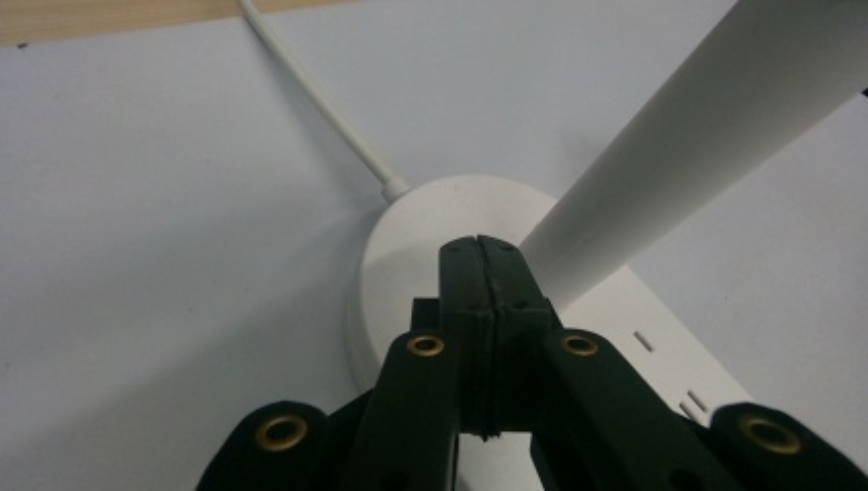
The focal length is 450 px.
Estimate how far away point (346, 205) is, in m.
0.17
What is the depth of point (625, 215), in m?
0.09
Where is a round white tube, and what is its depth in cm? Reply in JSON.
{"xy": [776, 68], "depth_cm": 6.2}
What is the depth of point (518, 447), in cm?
10.0
